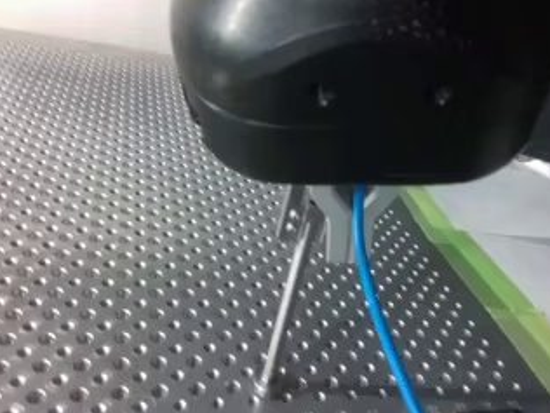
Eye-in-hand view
Tell me how far into the scene the spot at x=0, y=110 sits, measured from the camera. 546 millimetres
Tell me how far into the scene the spot at x=37, y=114 sits, measured from the camera. 555 millimetres
Tell me how far into the scene the spot at x=232, y=251 sits, measured from the camera. 414 millimetres
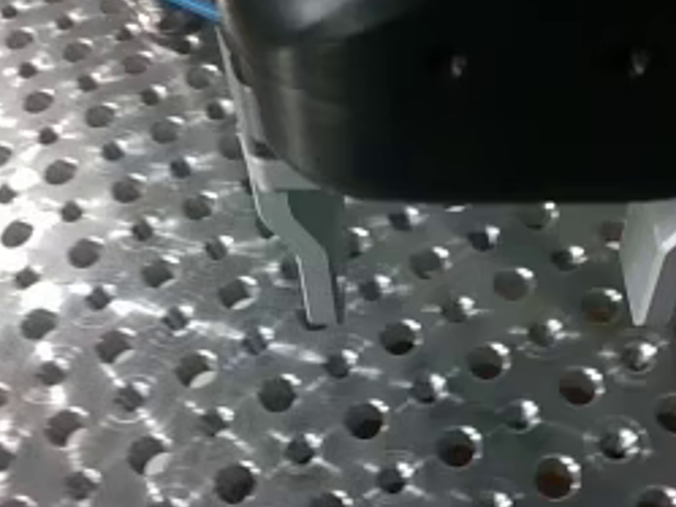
Tell me how far into the scene the spot at x=126, y=28 sits, measured from the camera. 252 millimetres
Tell me how far into the scene the spot at x=386, y=492 sits, measured from the camera. 163 millimetres
Tell me how far into the scene the spot at x=308, y=386 sits, measured from the camera. 179 millimetres
